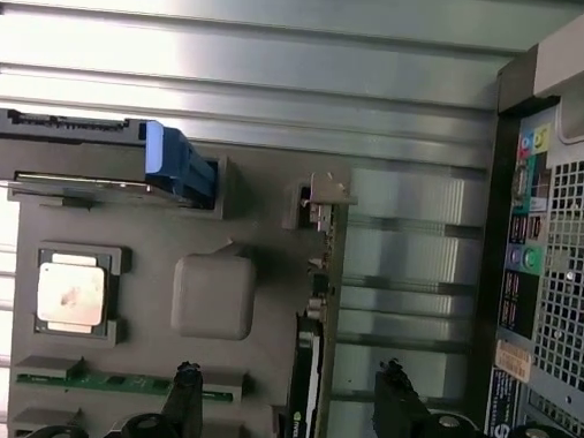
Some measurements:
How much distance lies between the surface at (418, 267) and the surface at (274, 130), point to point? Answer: Measured point to point, the surface at (418, 267) and the surface at (274, 130) are 13.4cm apart.
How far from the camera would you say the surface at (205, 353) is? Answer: The surface at (205, 353) lies at roughly 29.7cm from the camera.
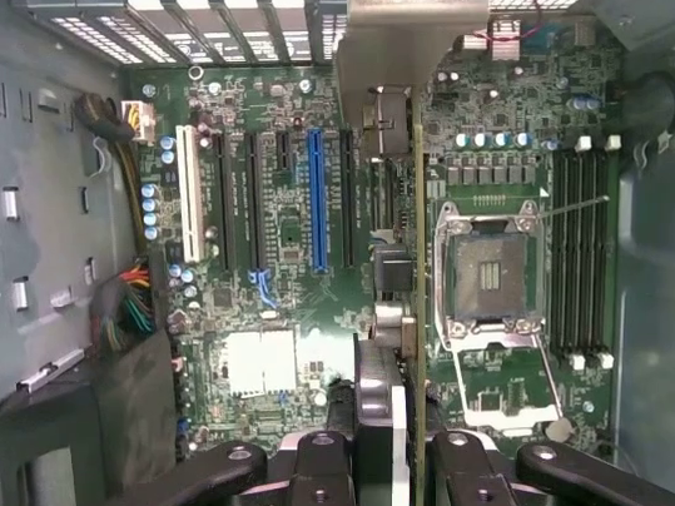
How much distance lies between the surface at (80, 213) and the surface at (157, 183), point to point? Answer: Measured point to point, the surface at (80, 213) and the surface at (157, 183) are 6.6cm apart.
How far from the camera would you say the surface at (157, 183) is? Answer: The surface at (157, 183) lies at roughly 32.3cm from the camera.
